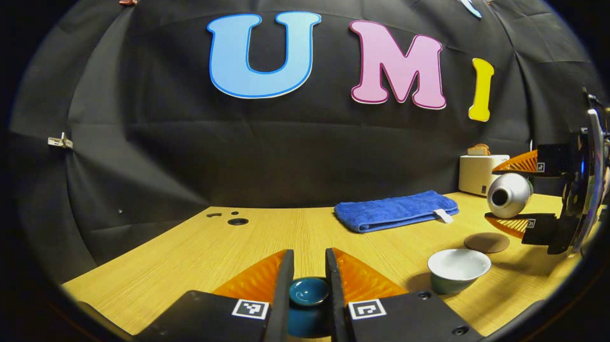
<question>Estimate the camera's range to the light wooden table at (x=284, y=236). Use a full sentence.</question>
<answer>The scene depth at the light wooden table at (x=284, y=236) is 424 mm.</answer>
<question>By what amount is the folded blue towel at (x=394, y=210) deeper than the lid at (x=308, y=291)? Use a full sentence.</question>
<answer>The folded blue towel at (x=394, y=210) is farther from the camera than the lid at (x=308, y=291) by 398 mm.</answer>
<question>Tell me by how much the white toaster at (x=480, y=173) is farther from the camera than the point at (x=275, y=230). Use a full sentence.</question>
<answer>The depth of the white toaster at (x=480, y=173) exceeds that of the point at (x=275, y=230) by 88 mm.</answer>
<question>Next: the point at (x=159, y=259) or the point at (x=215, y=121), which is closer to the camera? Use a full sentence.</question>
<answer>In the comparison between the point at (x=159, y=259) and the point at (x=215, y=121), the closer to the camera is the point at (x=159, y=259).</answer>
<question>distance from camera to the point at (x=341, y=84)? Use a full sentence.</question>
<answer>Along the camera's viewing axis, the point at (x=341, y=84) is 510 mm out.</answer>
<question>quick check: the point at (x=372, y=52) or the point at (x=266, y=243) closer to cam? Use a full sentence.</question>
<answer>When the point at (x=372, y=52) and the point at (x=266, y=243) are compared by distance to the camera, the closer is the point at (x=266, y=243).</answer>
